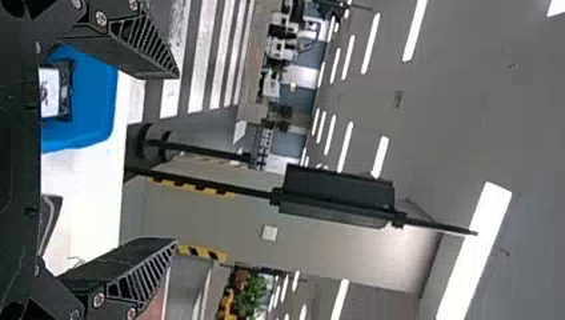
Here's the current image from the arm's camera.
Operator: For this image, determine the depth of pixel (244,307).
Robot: approximately 392.0 in
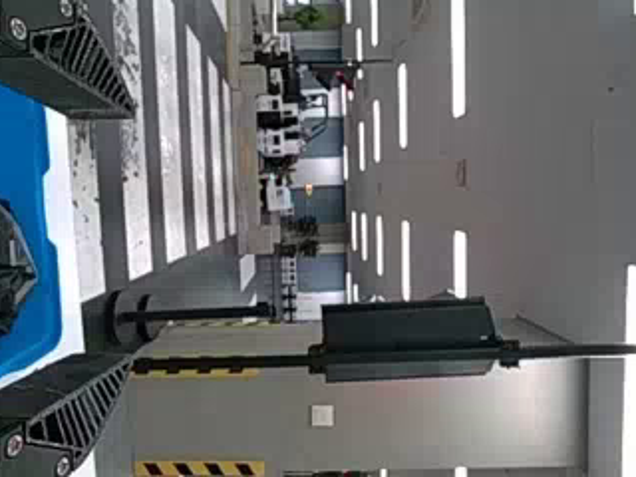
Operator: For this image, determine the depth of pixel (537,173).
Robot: approximately 122.7 in
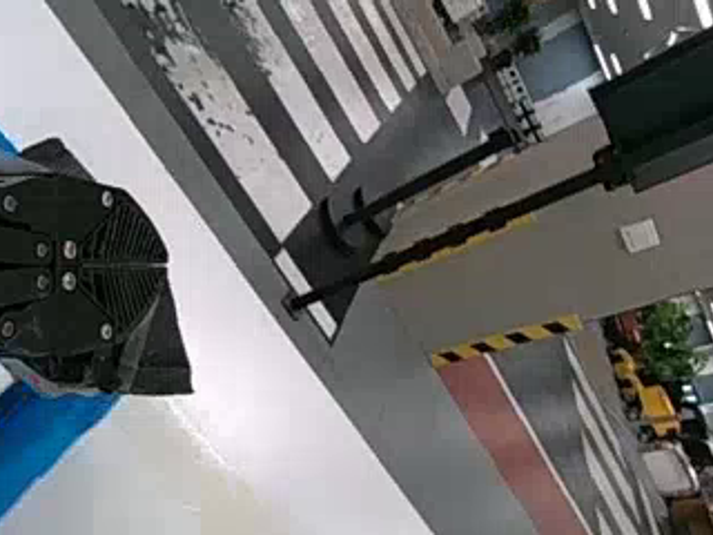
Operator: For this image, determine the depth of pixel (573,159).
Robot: approximately 92.9 in
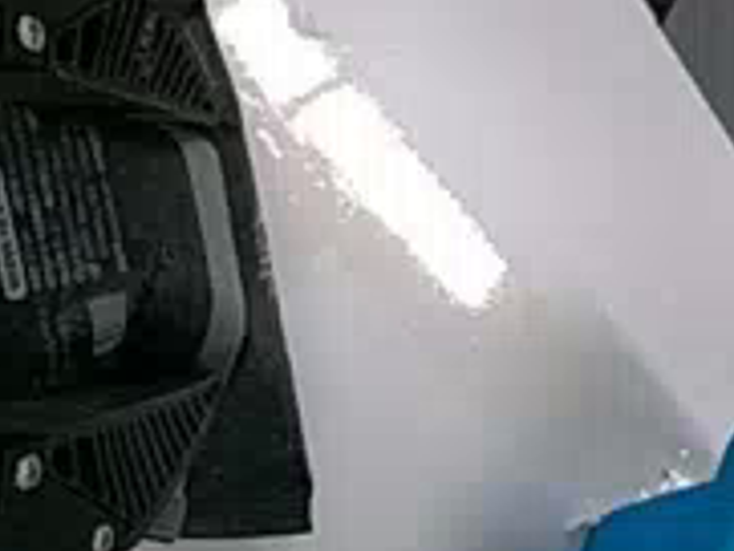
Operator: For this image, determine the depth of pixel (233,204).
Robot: approximately 8.2 in
